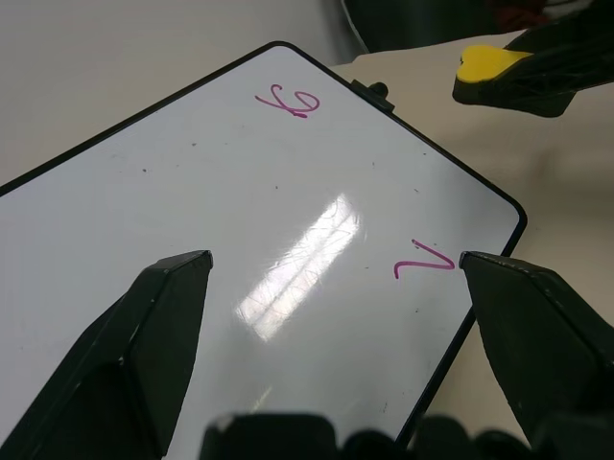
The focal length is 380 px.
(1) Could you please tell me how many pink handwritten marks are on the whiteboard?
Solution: Two
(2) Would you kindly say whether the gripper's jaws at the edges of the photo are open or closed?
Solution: Open
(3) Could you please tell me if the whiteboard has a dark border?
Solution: Yes, it does
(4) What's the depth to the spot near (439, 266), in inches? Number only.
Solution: 7.5
